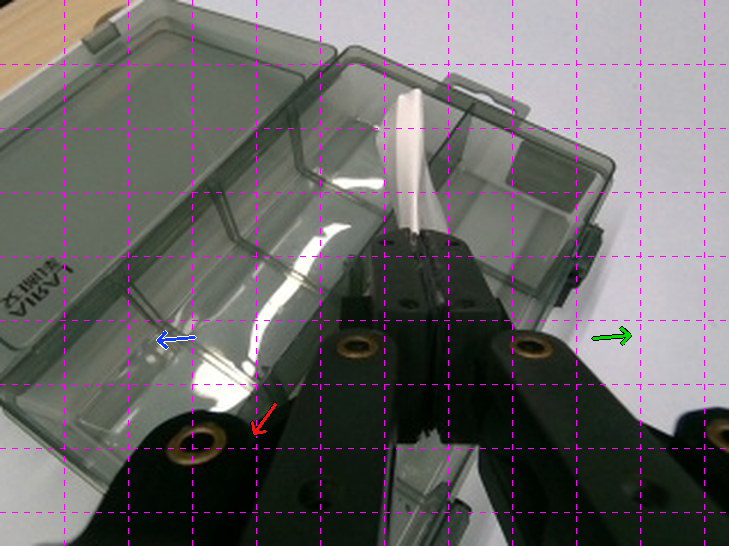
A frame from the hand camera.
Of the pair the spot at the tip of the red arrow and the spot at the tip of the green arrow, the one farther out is the spot at the tip of the green arrow.
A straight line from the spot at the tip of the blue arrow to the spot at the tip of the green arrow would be 0.19 meters long.
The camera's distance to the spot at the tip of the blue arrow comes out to 0.20 meters.
